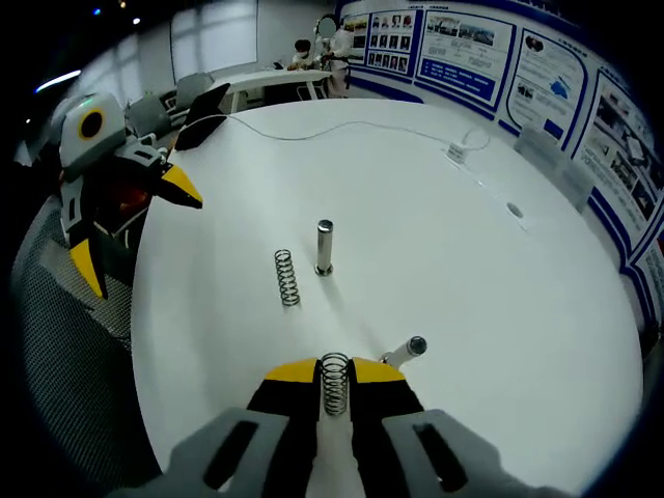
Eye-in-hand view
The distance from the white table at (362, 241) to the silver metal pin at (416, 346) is 5.4 inches.
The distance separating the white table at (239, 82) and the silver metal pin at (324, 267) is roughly 80.6 inches.
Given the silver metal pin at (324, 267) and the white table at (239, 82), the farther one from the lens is the white table.
